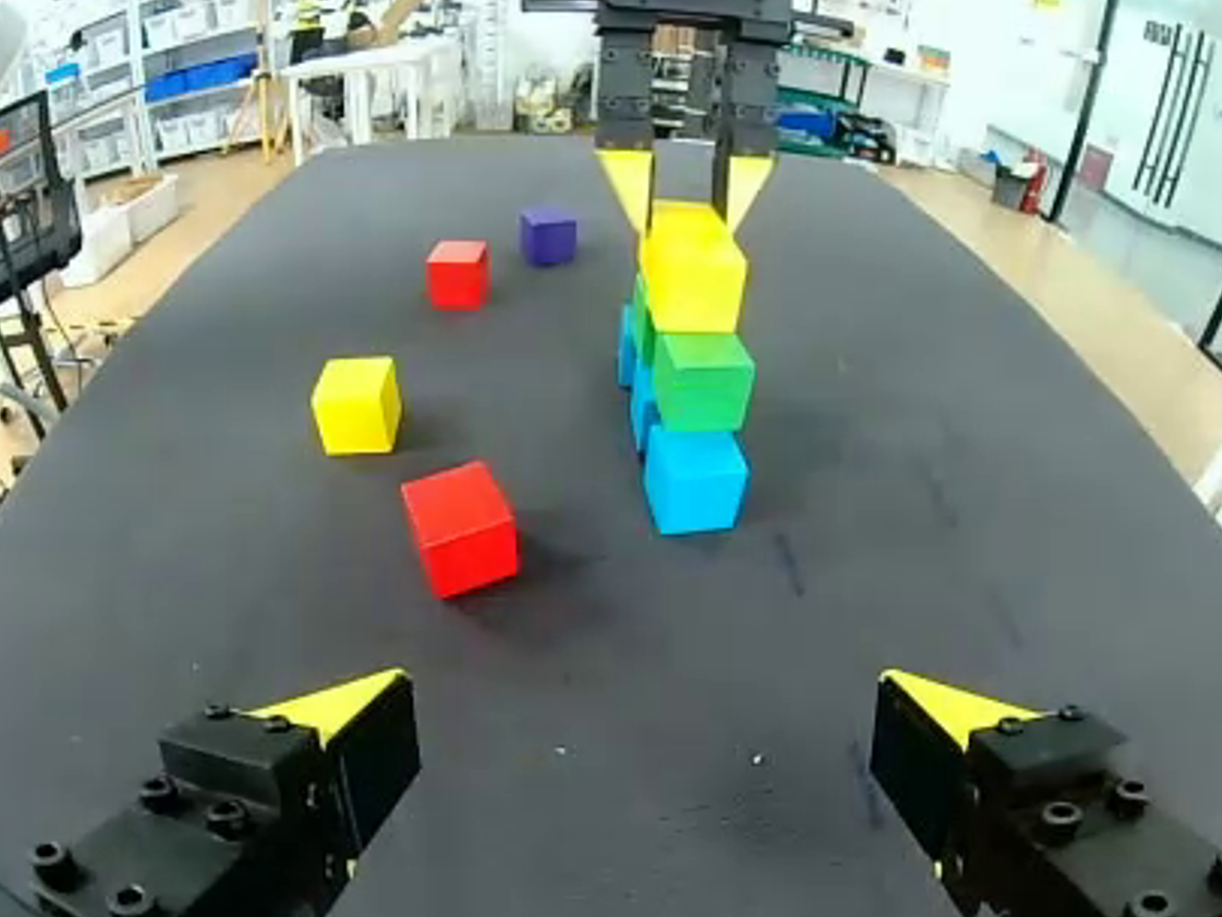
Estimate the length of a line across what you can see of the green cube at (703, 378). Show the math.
Actual size ≈ 3.4 cm
Edge pixels: (703, 336), (703, 429)
Size in the image = 429 − 336 = 93 px
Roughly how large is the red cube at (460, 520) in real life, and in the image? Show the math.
Actual size ≈ 3.9 cm
Edge pixels: (444, 471), (481, 582)
Size in the image = √((481 − 444)² + (582 − 471)²) = 117 px
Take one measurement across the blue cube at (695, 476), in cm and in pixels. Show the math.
Actual size ≈ 3.6 cm
Edge pixels: (688, 532), (701, 436)
Size in the image = √((701 − 688)² + (532 − 436)²) = 97 px
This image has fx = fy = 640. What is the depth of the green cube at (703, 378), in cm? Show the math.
Distance = focal length × actual size ÷ size in the image = 640 × 3.4 ÷ 93 = 23.4 cm
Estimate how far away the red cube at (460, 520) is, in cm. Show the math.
Distance = focal length × actual size ÷ size in the image = 640 × 3.9 ÷ 117 = 21.3 cm
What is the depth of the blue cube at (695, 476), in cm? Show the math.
Distance = focal length × actual size ÷ size in the image = 640 × 3.6 ÷ 97 = 23.8 cm
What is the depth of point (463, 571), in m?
0.199
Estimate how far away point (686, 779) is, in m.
0.166
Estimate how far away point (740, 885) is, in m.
0.143
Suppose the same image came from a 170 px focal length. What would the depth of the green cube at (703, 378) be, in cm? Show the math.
Distance = focal length × actual size ÷ size in the image = 170 × 3.4 ÷ 93 = 6.2 cm
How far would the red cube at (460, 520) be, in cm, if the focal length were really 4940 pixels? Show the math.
Distance = focal length × actual size ÷ size in the image = 4940 × 3.9 ÷ 117 = 164.7 cm
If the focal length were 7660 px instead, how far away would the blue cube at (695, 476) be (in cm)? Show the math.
Distance = focal length × actual size ÷ size in the image = 7660 × 3.6 ÷ 97 = 284.3 cm
